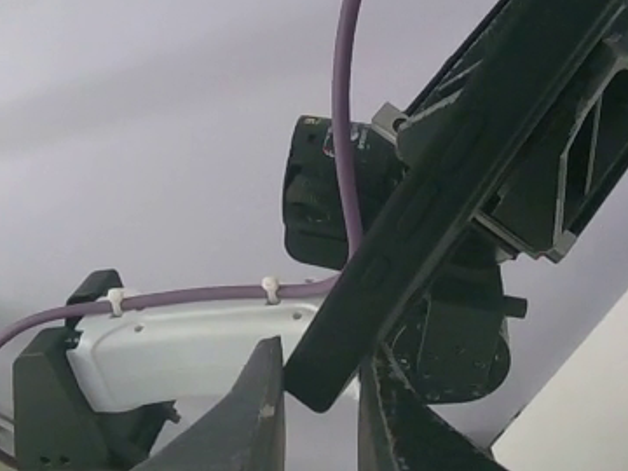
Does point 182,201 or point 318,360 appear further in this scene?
point 182,201

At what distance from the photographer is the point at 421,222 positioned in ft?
0.440

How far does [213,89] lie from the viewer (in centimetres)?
70.6

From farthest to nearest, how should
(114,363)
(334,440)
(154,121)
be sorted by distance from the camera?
(334,440) > (154,121) > (114,363)

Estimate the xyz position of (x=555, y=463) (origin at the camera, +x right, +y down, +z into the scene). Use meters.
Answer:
(0.223, 0.210, 0.610)

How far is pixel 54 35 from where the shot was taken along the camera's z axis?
69.7cm

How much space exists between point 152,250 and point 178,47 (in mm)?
220

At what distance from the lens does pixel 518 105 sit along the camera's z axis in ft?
0.419

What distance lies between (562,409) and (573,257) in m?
0.183

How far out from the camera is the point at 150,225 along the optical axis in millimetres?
756

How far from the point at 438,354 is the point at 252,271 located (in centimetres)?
46.8

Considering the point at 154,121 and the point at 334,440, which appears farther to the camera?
the point at 334,440

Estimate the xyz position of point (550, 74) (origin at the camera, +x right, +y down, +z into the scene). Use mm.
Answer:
(43, -30, 126)

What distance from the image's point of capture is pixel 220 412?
0.329ft

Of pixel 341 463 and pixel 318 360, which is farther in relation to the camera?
pixel 341 463

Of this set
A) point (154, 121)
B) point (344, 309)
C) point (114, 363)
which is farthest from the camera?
point (154, 121)

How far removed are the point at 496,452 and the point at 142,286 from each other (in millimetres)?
434

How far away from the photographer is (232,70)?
2.293ft

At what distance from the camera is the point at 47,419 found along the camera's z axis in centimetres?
36.7

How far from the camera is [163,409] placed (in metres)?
0.399

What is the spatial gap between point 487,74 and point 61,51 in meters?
0.660

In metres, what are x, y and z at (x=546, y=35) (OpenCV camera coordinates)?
(0.042, -0.036, 0.124)

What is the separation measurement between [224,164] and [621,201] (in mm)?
430
